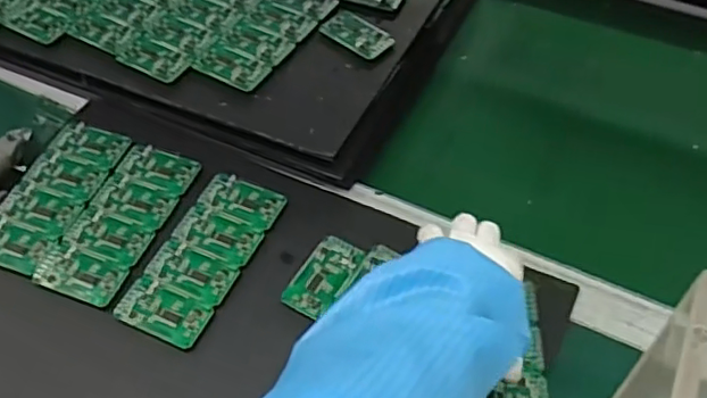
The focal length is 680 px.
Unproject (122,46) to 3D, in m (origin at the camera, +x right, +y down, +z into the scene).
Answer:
(-0.239, -0.158, 0.706)

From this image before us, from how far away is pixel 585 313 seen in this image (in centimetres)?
55.2

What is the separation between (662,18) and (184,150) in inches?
23.82

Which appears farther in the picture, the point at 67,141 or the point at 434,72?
the point at 434,72

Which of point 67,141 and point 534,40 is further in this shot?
point 534,40

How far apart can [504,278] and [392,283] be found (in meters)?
0.069

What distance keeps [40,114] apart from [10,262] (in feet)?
0.652

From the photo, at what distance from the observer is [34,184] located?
637mm

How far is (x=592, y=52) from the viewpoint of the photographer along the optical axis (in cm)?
76.2

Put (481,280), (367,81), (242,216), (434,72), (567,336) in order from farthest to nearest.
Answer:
1. (434,72)
2. (367,81)
3. (242,216)
4. (567,336)
5. (481,280)

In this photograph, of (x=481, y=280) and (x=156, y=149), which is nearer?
(x=481, y=280)

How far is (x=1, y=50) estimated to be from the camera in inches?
29.06

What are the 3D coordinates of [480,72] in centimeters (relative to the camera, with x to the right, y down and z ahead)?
(14.0, -14.0, 75.2)

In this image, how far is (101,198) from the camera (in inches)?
24.63

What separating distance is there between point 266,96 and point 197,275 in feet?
0.631

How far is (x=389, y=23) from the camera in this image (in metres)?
0.715

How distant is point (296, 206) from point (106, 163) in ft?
0.638

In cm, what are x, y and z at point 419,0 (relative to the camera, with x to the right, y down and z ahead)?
(7.2, -21.6, 74.2)

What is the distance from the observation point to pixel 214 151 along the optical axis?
64.6 centimetres

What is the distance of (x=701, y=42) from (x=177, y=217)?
25.97 inches

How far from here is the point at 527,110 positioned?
0.725 metres

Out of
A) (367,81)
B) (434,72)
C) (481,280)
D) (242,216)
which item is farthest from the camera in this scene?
(434,72)

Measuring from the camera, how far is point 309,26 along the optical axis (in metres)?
0.717
